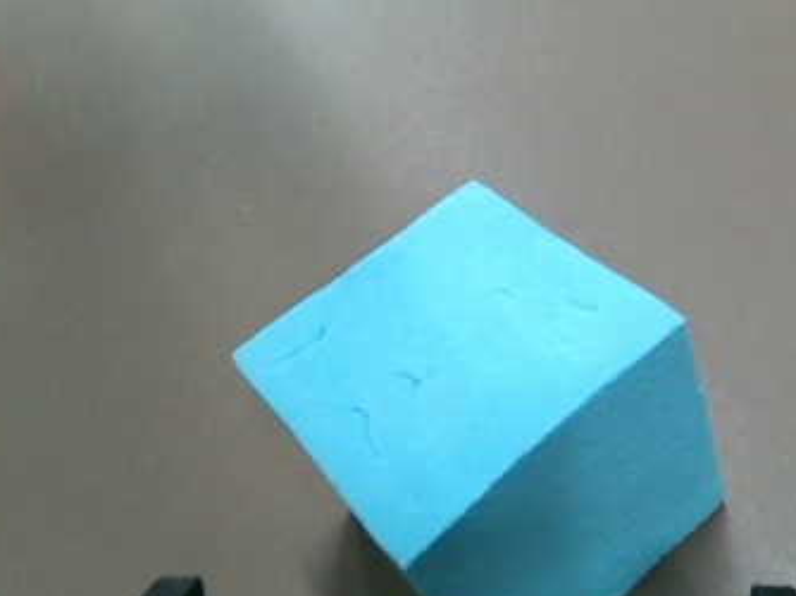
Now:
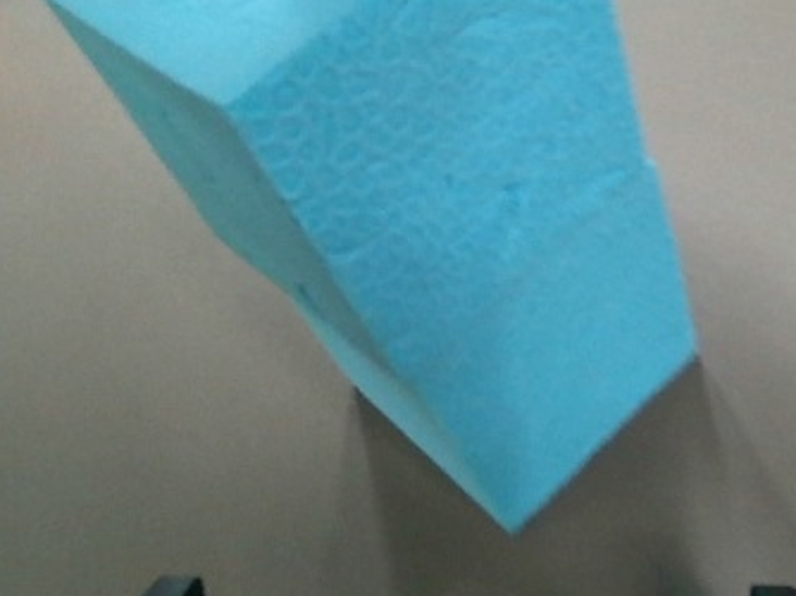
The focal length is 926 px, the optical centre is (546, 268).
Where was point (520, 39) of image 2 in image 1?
moved
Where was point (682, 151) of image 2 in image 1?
[709, 259]
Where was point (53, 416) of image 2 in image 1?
[33, 531]
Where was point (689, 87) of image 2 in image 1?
[717, 186]
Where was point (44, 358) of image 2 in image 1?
[27, 463]
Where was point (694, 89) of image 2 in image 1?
[722, 189]
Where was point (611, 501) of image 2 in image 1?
out of view
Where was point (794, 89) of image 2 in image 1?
out of view
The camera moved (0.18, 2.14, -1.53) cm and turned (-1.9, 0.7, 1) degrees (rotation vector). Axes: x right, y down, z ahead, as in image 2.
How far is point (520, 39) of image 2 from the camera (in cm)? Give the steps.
Match in image 1: it moved, so can't triangulate
Depth by eye ≈ 13.0 cm
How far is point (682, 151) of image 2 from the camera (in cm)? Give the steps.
Match in image 1: (709, 259)
Lens distortion: small
With the camera's turn undone = (709, 259) rotated by (1.9, -0.7, -1) degrees = (697, 226)
Shift in y = 226 - 151 = 75 px
Pixels from centre = 226 - 268 = -42 px
Depth = (focal length · move down - pixels from centre · move ahead) / shift = (926 · 2.14 - (-42) · (-1.53)) / 75 = (1981.64 - 64.26) / 75 = 1917.38 / 75 = 25.6 cm
